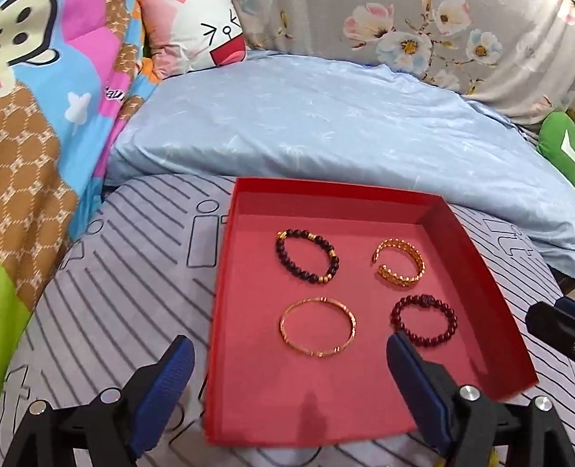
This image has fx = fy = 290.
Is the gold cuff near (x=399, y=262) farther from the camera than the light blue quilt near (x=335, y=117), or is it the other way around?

the light blue quilt

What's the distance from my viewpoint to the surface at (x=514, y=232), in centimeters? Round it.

37cm

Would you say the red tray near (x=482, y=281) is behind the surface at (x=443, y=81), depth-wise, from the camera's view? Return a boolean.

false

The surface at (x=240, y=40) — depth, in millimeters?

778mm

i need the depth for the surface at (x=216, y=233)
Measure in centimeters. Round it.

29cm

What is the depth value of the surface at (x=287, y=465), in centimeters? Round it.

14cm

